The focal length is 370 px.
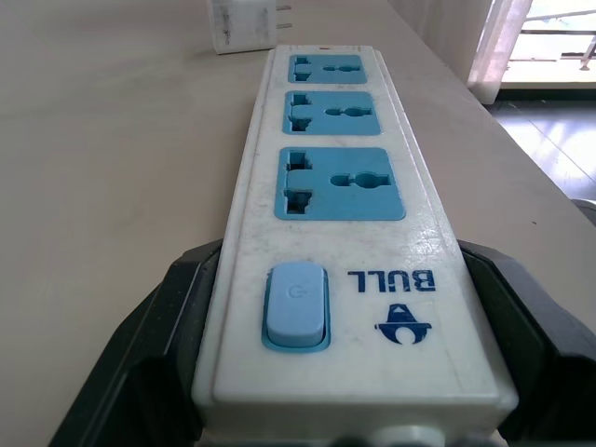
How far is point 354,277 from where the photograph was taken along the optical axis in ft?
0.257

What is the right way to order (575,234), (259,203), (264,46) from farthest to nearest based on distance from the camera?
(264,46) > (575,234) > (259,203)

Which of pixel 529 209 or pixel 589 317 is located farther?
pixel 529 209

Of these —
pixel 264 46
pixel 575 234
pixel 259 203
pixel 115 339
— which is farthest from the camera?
pixel 264 46

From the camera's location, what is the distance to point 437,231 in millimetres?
89

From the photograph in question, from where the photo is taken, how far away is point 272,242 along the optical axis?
0.281 ft

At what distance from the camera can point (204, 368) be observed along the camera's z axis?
6.5 centimetres

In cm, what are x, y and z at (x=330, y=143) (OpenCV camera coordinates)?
(1.0, -2.6, 11.8)

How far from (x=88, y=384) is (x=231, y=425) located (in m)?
0.025

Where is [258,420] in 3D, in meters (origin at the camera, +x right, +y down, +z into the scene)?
(-0.007, 0.035, 0.065)

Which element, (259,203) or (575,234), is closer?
(259,203)

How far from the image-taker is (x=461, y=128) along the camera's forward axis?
0.184 metres

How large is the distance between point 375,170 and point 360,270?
0.038 m

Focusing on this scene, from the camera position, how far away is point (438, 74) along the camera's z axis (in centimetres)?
23.1

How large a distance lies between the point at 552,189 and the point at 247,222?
13.5cm

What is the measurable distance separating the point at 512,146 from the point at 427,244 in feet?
0.404

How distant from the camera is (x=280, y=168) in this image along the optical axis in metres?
0.108

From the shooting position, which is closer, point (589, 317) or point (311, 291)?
point (311, 291)

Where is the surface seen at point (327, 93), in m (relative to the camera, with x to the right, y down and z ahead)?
(0.012, -0.053, 0.147)

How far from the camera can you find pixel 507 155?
0.168 m

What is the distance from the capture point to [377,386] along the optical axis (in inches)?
2.45

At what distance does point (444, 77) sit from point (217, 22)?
14.8cm

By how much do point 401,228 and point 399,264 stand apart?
0.040ft
